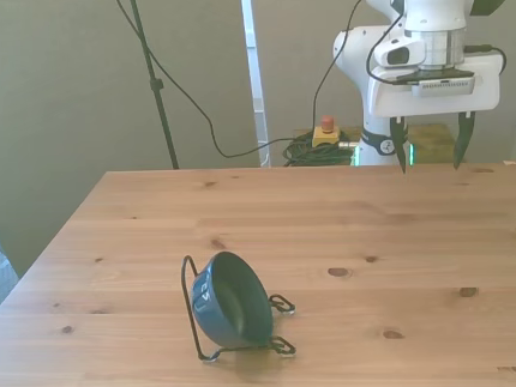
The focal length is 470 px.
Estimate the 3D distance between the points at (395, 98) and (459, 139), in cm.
12.6
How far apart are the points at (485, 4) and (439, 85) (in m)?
0.142
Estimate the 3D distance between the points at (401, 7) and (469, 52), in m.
0.119
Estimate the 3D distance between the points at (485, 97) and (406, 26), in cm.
16.0
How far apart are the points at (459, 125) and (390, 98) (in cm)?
11.9
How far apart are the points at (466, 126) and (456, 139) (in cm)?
2.7
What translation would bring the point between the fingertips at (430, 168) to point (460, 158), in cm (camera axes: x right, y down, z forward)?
4.4, -1.4, -1.9
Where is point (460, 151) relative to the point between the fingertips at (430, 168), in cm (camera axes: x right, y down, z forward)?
4.2, -2.5, -2.5
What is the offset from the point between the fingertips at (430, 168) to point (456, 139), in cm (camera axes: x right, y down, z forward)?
3.6, -4.4, -2.6
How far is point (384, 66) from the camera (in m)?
0.673
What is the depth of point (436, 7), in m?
0.630
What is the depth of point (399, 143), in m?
0.747
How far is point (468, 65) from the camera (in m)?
0.687
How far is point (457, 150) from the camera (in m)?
0.754
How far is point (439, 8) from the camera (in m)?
0.630
